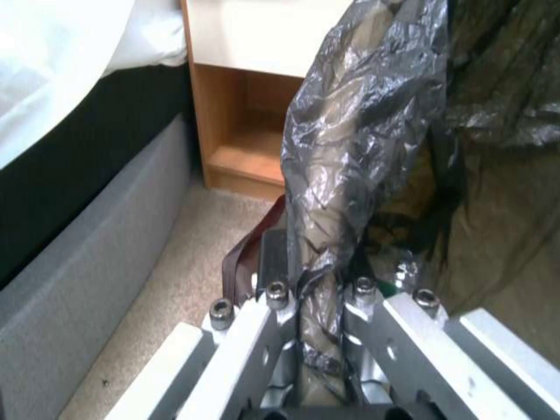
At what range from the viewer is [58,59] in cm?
30.1

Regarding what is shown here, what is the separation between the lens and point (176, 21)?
60.3cm

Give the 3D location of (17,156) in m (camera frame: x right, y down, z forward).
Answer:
(-0.267, -0.041, 0.287)

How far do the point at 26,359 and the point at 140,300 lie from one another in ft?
0.711

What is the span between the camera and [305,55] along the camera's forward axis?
1.914 ft

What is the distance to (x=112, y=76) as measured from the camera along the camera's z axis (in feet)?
1.505

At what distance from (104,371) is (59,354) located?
0.105 meters

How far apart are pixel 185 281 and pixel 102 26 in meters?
0.390

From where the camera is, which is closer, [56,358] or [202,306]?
[56,358]

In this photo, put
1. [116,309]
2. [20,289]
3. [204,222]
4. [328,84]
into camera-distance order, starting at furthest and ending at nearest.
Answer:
[204,222], [116,309], [20,289], [328,84]

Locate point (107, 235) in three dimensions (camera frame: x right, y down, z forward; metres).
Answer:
(-0.271, 0.030, 0.447)

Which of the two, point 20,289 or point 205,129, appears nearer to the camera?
point 20,289

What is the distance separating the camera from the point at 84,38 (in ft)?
1.042

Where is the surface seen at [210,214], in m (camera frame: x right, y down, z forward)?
(-0.178, 0.008, 0.739)

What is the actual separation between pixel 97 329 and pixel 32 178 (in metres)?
0.210

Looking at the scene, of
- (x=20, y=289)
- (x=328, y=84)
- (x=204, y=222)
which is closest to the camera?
(x=328, y=84)

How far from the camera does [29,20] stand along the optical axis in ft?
0.894

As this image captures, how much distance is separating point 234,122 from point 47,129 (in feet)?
2.118

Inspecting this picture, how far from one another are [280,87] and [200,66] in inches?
12.79

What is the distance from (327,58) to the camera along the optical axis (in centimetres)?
11.5

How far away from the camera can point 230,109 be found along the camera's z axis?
0.878 meters

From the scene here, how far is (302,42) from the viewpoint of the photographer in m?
0.573

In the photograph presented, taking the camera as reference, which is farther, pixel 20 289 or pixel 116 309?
pixel 116 309
